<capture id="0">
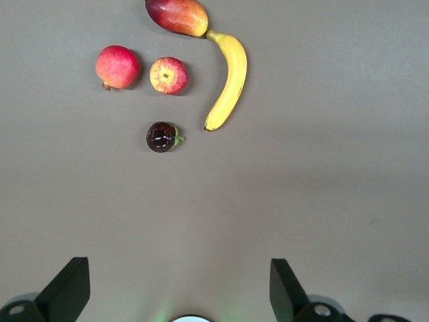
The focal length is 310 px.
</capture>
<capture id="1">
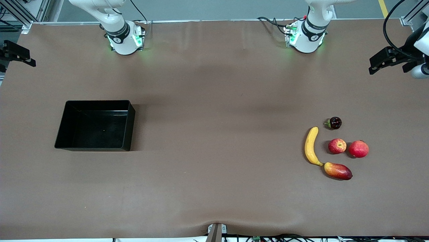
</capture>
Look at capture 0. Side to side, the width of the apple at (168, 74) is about 2.7 inches.
